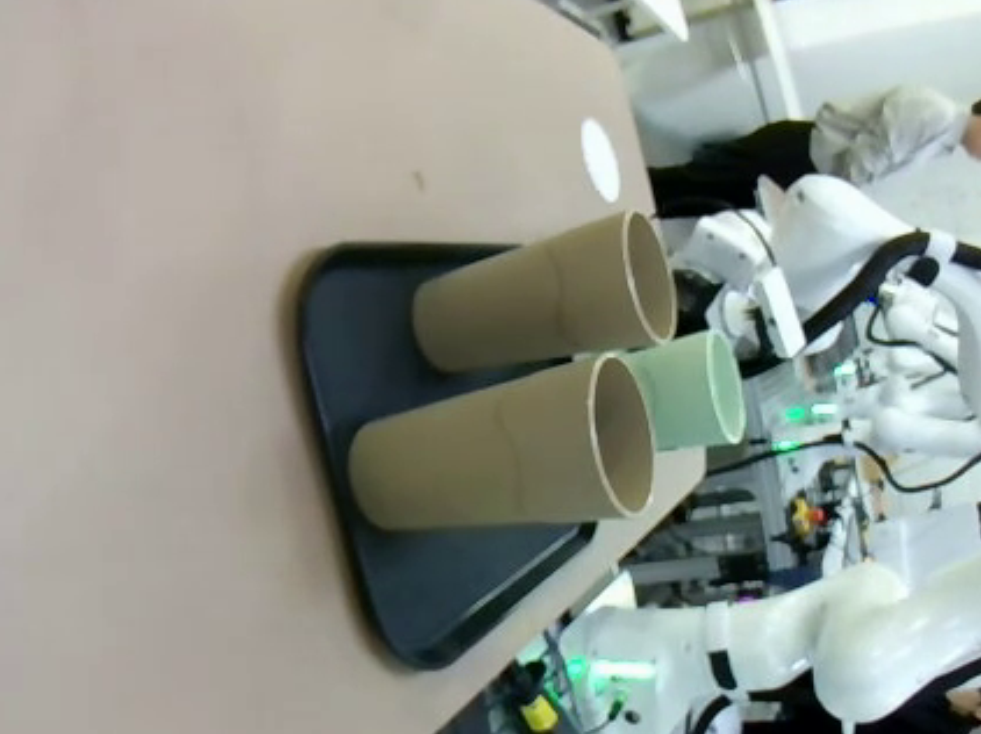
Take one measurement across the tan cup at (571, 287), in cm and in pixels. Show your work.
Actual span ≈ 16.9 cm
Endpoints: (413, 309), (669, 274)
Span in pixels = √((669 − 413)² + (309 − 274)²) = 258 px
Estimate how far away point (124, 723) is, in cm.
31.3
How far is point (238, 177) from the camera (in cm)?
41.2
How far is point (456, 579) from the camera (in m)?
0.56
